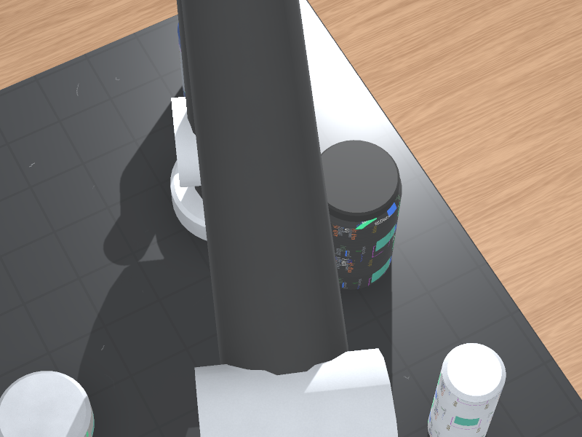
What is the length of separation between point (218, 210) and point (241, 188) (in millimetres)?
17

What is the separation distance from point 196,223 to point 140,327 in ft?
0.366

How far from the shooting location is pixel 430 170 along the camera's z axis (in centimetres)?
248.4

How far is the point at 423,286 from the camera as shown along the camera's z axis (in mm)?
1382

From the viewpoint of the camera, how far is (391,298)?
1.376 metres

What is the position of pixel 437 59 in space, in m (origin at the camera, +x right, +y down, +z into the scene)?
(0.263, -0.285, 2.597)

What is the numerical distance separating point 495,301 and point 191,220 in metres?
0.298

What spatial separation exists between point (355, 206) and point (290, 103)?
0.524m

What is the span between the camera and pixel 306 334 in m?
0.688

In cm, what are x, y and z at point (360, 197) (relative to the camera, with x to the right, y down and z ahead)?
(6.0, -1.8, 126.1)

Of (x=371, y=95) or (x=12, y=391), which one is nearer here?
(x=12, y=391)

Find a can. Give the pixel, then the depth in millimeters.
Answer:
(466,392), 1187 millimeters

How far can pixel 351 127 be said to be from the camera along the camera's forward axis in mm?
1469

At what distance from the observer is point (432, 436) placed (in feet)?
4.252

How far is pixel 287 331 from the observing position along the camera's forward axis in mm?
687

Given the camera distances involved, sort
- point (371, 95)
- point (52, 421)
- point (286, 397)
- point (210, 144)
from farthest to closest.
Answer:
1. point (371, 95)
2. point (52, 421)
3. point (210, 144)
4. point (286, 397)

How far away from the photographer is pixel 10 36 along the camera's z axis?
2610 mm

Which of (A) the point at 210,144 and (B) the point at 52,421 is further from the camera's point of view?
(B) the point at 52,421
